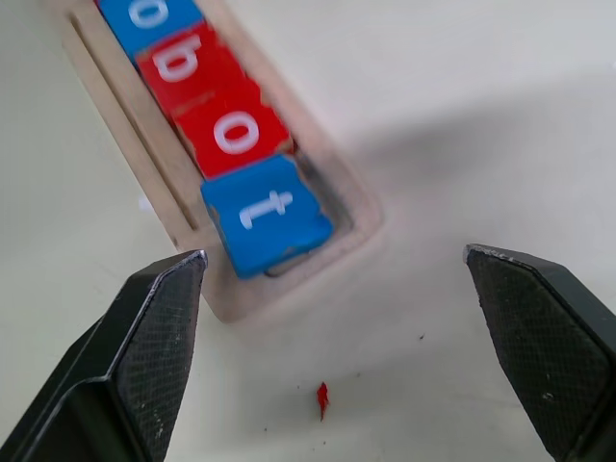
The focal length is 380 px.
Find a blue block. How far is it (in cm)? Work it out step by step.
Pixel: (268, 217)
Opposite edges: (247, 166), (288, 258)
Size in the image = sqrt((288 - 247)^2 + (258 - 166)^2) = 101 px
Actual size: about 3.1 cm
Depth = focal length * actual size / size in the image = 380 * 3.1 / 101 = 11.7 cm
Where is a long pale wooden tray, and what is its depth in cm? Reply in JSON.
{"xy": [167, 175], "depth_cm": 12.9}
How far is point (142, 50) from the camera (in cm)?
13.7
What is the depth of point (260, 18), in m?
0.156
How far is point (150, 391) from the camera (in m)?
0.064
